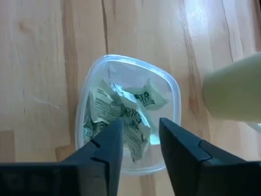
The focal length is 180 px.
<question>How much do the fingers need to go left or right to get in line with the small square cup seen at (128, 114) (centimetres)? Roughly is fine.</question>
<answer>1 centimetre left</answer>
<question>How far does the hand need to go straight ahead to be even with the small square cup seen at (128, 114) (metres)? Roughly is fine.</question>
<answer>0.03 metres</answer>
